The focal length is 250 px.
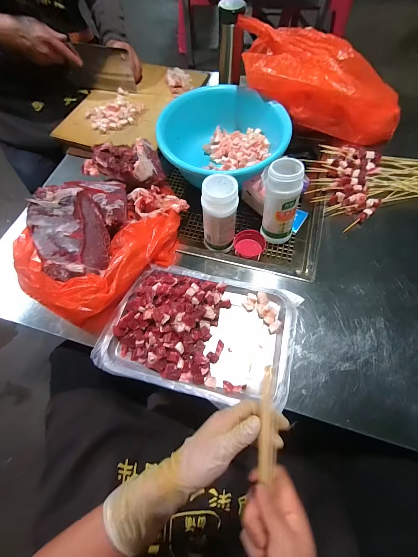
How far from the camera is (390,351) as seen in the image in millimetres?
422

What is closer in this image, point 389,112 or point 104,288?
point 104,288

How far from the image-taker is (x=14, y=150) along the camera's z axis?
769 millimetres

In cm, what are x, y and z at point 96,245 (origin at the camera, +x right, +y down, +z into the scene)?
(-19.9, -5.8, 44.2)

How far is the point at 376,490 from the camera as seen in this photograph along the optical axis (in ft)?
1.25

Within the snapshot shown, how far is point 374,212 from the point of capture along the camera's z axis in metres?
0.53

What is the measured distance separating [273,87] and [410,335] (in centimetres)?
57.5

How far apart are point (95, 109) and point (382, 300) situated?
32.86 inches

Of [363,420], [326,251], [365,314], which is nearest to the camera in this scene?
[363,420]

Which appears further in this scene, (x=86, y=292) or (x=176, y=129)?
(x=176, y=129)

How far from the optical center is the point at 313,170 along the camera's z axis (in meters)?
0.60

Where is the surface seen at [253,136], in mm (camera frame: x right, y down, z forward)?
(109, -350, 617)

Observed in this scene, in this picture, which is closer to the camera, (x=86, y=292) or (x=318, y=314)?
(x=86, y=292)

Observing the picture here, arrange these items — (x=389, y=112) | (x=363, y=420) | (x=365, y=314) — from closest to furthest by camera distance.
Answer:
(x=363, y=420)
(x=365, y=314)
(x=389, y=112)

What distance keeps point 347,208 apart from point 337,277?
16.4 centimetres

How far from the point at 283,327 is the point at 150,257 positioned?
0.882 ft

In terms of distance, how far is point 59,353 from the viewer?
516 millimetres

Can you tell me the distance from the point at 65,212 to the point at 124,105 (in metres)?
0.43

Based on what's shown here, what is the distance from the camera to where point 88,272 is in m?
0.43

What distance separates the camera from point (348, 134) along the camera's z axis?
59.7cm

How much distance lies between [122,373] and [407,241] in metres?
0.60

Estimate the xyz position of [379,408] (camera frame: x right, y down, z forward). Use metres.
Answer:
(0.263, 0.201, 0.387)

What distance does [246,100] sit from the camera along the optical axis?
0.62m
